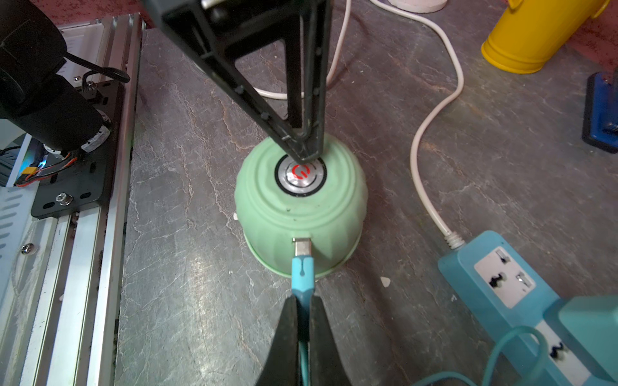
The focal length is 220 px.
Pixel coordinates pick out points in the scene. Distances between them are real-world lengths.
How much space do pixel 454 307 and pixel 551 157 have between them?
226mm

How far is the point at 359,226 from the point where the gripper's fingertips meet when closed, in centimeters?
5.1

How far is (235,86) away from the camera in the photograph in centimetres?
8.4

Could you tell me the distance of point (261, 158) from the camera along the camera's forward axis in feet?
0.410

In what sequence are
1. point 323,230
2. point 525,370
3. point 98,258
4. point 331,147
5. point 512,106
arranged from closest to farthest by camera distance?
point 323,230, point 331,147, point 525,370, point 98,258, point 512,106

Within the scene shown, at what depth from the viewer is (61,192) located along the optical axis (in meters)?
0.234

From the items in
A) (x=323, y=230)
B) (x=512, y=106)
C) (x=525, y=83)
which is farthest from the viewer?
(x=525, y=83)

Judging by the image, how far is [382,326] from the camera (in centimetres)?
18.4

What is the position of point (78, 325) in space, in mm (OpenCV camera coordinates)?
(-195, 110, 186)

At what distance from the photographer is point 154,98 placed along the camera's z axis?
12.54 inches

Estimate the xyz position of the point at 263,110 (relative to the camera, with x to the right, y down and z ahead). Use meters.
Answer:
(-0.018, -0.031, 0.092)

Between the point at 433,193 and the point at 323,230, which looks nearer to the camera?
the point at 323,230

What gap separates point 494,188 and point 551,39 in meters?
0.231

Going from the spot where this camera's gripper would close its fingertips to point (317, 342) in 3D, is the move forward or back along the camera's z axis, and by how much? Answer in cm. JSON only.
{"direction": "back", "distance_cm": 2.6}

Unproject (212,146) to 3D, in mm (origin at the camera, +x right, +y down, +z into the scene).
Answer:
(-118, -51, 275)

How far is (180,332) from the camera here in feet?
0.601

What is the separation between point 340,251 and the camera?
117 millimetres

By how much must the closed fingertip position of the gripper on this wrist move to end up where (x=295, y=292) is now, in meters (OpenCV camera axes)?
(-0.005, -0.009, -0.001)

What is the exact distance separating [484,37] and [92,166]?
24.64 inches

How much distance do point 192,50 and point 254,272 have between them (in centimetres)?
17.7

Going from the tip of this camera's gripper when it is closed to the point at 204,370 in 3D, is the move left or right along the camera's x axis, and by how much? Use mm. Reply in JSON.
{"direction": "left", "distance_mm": 80}

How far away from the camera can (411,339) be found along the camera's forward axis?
0.179 meters

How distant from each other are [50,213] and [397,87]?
1.468 ft

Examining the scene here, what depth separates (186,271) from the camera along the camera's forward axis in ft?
0.674

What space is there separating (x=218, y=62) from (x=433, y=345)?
0.767ft

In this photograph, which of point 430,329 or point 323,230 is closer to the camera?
point 323,230

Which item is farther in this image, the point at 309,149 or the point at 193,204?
the point at 193,204
